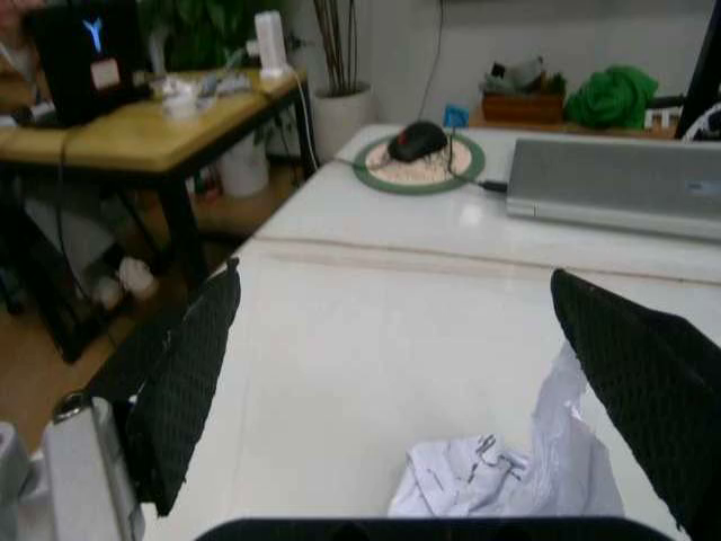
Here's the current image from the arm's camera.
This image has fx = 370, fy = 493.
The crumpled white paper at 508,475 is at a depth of 22.4 cm.
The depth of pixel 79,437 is 6.2 cm.
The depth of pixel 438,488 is 23.6 cm.
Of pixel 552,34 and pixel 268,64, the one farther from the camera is pixel 552,34.
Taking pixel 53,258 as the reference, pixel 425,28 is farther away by 66.0 cm.
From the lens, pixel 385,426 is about 27.5 cm away.
